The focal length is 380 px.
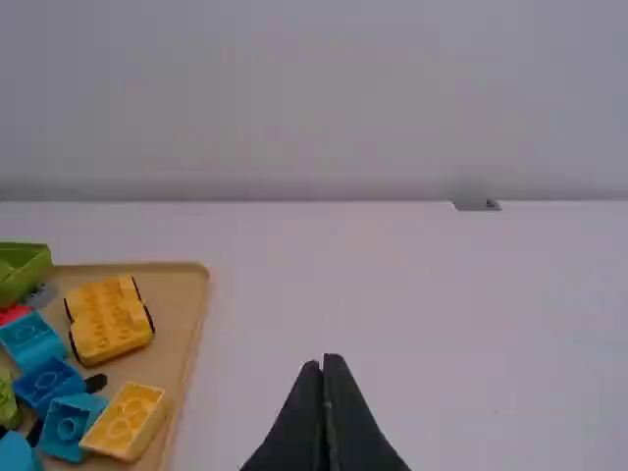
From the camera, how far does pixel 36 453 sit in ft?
0.821

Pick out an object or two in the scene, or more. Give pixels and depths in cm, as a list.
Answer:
- brown tray [178,294]: 38.8 cm

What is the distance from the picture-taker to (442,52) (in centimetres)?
49.2

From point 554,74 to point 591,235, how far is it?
22.3 centimetres

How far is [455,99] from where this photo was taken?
0.526 meters

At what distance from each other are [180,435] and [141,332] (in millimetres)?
95

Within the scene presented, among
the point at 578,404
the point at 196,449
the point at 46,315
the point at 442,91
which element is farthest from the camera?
the point at 442,91

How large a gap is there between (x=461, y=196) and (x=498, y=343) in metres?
0.314

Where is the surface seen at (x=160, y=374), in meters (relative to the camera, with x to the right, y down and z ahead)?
(-0.131, 0.109, 0.307)

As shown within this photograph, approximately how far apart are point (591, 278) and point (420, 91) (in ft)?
1.018

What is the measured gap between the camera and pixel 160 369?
1.023 feet

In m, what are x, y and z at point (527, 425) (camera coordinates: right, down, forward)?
(0.151, 0.137, 0.280)

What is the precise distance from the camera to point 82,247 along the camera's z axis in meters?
0.457

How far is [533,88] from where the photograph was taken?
522 mm

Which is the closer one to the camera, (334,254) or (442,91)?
(334,254)

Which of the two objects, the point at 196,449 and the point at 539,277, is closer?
the point at 196,449

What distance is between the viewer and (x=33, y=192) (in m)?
0.570

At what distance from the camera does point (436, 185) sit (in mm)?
595
